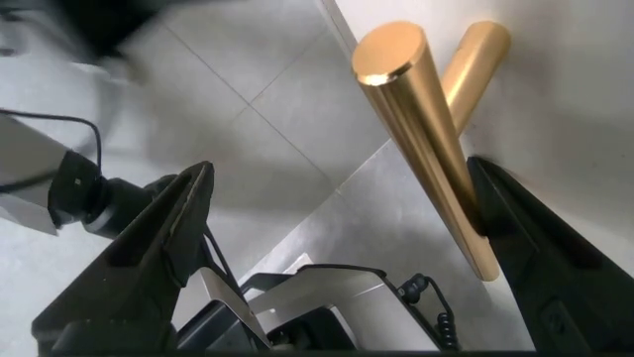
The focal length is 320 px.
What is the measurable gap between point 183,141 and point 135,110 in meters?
0.106

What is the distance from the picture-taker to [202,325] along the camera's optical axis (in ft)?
1.263

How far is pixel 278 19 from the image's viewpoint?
57.2cm

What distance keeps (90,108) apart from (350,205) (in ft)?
2.018

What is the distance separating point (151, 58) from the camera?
0.538 meters

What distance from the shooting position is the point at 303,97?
2.270 feet

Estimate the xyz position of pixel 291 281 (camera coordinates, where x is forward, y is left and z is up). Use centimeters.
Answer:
(61.6, 4.4, -19.7)

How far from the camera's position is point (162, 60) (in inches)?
21.62

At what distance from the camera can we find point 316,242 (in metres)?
0.881

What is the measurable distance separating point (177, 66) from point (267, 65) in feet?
0.528

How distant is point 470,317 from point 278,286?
0.381m

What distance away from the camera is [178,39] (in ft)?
1.756

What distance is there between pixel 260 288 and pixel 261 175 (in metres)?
0.264

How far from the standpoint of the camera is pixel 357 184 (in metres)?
0.898

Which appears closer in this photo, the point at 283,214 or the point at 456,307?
the point at 456,307

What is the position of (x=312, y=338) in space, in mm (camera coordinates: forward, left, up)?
(539, 4, -269)

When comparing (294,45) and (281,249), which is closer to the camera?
(294,45)

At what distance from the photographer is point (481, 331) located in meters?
0.611

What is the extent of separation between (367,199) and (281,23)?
18.94 inches

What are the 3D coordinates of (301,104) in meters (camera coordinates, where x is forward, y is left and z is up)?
(0.702, 0.029, 0.158)
